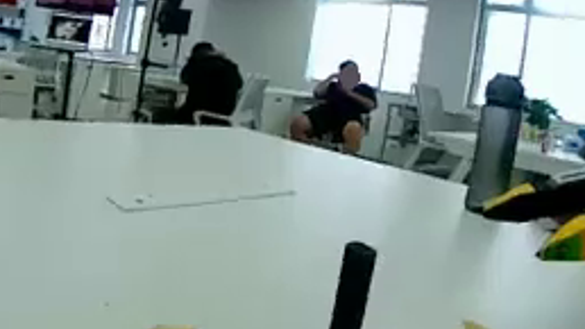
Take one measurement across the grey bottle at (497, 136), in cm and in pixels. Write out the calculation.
Actual span ≈ 21.4 cm
Opposite edges: (484, 203), (509, 76)
Span in pixels = √((509 - 484)² + (203 - 76)²) = 129 px
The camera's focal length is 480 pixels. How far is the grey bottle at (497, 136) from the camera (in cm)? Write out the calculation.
Depth = focal length × actual span / span in pixels = 480 × 21.4 / 129 = 79.6 cm
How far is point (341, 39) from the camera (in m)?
5.982
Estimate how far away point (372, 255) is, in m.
0.228
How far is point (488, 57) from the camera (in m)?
4.841
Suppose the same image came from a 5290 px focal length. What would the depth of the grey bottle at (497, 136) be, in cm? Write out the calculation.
Depth = focal length × actual span / span in pixels = 5290 × 21.4 / 129 = 877.6 cm
